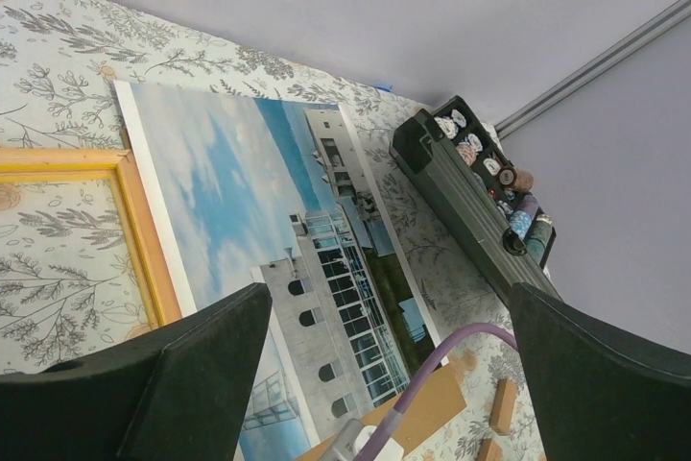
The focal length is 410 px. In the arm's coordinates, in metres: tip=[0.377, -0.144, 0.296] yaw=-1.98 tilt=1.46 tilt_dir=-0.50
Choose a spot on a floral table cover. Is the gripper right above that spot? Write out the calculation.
Floral table cover: pixel (68, 45)
Going straight down, the gripper lands at: (173, 397)
Offset right in the image ≈ -0.177 m
Offset up in the image ≈ 0.293 m
Image right, in the arm's axes = (cos(yaw), sin(yaw)) = (cos(-1.98), sin(-1.98)) = (-0.398, -0.917)
Image up, in the arm's axes = (-sin(yaw), cos(yaw)) = (0.917, -0.398)
Move = offset right × image right + offset up × image up = -0.177 × (-0.398, -0.917) + 0.293 × (0.917, -0.398) = (0.339, 0.046) m
Target = tip + move = (0.377, -0.144) + (0.339, 0.046) = (0.716, -0.098) m
Distance to move = √(0.339² + 0.046²) = 0.342 m
Lined up (within 0.02 m)? 0.342 ≥ 0.02, so no
